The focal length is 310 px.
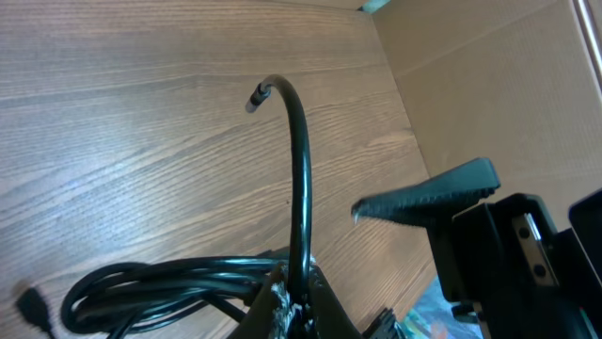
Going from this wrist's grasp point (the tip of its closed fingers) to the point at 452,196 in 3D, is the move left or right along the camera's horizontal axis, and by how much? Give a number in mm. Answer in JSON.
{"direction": "right", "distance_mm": 82}

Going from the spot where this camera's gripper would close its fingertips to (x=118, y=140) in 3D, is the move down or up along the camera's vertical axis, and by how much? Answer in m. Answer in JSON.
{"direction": "up", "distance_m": 0.075}

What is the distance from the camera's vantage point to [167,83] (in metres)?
0.489

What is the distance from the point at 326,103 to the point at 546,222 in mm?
599

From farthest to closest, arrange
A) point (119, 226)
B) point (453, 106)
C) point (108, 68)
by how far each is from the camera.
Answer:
point (453, 106) > point (108, 68) > point (119, 226)

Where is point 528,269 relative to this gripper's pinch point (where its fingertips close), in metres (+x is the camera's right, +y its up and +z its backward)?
(0.120, -0.019, -0.064)

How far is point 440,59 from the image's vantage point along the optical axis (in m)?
0.857

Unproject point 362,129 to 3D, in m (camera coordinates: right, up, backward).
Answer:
(0.157, 0.105, -0.794)

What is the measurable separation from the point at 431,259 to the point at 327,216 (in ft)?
1.384

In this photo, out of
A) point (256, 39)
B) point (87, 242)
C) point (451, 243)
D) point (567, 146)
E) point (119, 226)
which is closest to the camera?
point (451, 243)

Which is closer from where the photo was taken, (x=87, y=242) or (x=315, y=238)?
(x=87, y=242)

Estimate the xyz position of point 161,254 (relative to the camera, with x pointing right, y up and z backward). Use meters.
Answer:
(-0.199, -0.120, -0.431)

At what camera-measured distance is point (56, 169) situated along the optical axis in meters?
0.375

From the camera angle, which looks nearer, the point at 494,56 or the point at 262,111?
the point at 262,111

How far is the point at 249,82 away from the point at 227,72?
0.157 feet

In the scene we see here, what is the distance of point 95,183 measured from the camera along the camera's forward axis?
39.9 cm

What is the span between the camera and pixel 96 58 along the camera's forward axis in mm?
430

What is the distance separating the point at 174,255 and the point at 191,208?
7.3cm

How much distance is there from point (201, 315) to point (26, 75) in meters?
0.391

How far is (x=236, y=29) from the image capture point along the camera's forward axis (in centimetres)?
60.0

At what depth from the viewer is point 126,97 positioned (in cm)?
44.4

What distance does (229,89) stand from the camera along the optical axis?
1.840 ft

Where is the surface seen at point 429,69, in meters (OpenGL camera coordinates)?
(0.370, 0.293, -0.883)

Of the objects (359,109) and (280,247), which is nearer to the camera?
(280,247)

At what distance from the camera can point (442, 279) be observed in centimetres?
19.8

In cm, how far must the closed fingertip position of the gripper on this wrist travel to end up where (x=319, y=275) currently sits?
1.5

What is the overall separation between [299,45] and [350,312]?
599 millimetres
